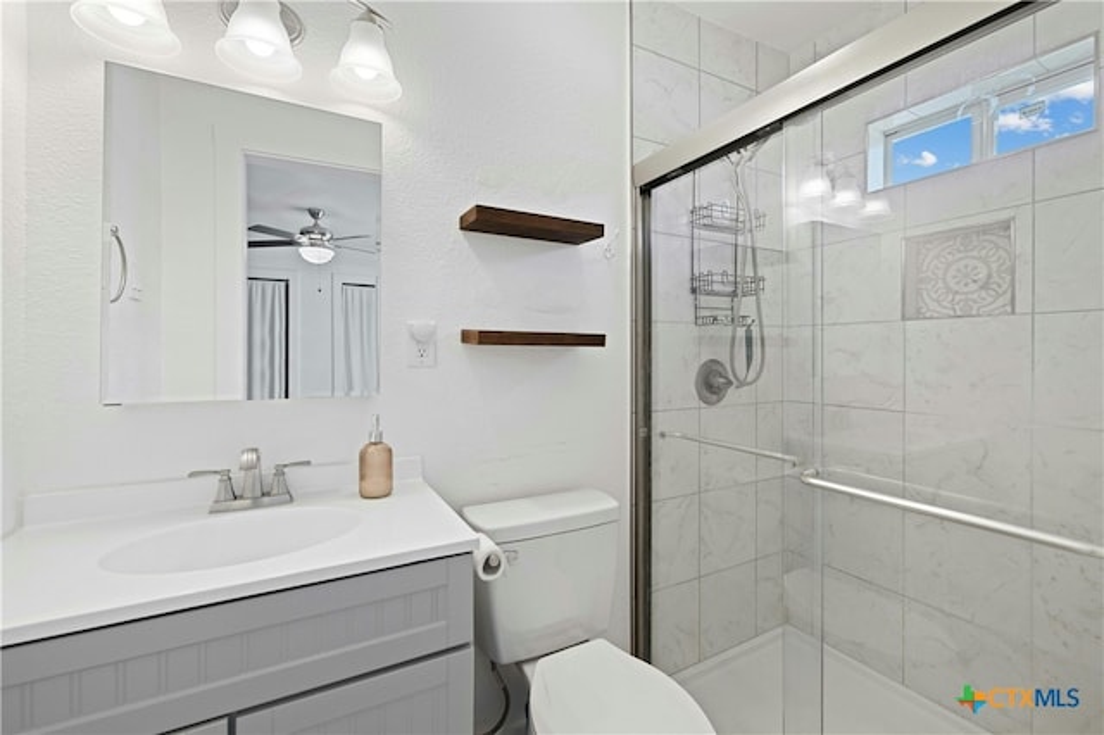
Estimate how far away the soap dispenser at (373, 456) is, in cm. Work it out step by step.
Endpoints: (376, 414), (375, 499)
Physical size ≈ 21.0 cm
Size in the image = √((376 − 375)² + (499 − 414)²) = 85 px
Focal length ≈ 510 px
Depth = focal length × physical size ÷ size in the image = 510 × 21.0 ÷ 85 = 126.0 cm
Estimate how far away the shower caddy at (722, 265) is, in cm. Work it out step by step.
Endpoints: (723, 201), (722, 325)
Physical size ≈ 38.6 cm
Size in the image = √((723 − 722)² + (325 − 201)²) = 124 px
Depth = focal length × physical size ÷ size in the image = 510 × 38.6 ÷ 124 = 158.8 cm
